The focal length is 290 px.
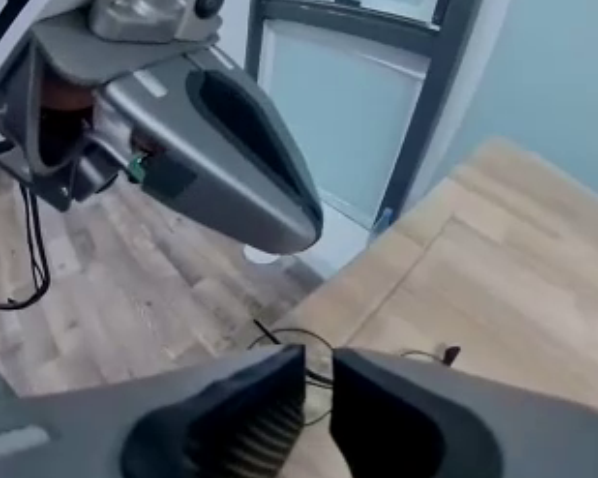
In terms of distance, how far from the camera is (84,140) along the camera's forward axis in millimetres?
112

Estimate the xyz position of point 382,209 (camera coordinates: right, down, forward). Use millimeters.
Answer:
(338, -115, 1156)

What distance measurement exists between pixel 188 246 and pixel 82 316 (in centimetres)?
51.5

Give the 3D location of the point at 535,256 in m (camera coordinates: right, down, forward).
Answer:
(0.242, 0.023, 0.252)

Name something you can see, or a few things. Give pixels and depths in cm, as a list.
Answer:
- darker plank floor (136, 281): 109.7 cm

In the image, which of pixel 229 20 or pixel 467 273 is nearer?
pixel 467 273

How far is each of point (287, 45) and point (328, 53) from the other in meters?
0.243

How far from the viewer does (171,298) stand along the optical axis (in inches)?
42.00

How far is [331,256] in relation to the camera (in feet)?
4.126

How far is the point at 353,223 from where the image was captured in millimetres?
1377

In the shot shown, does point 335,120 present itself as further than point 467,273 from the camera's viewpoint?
Yes

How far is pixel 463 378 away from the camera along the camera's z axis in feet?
0.249

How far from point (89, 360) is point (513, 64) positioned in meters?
1.672

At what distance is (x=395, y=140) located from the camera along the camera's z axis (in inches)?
42.79

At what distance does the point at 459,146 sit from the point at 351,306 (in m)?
0.994

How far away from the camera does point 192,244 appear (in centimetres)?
127.2

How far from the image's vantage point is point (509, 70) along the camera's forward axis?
0.703 metres

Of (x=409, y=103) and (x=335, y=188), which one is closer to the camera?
(x=409, y=103)
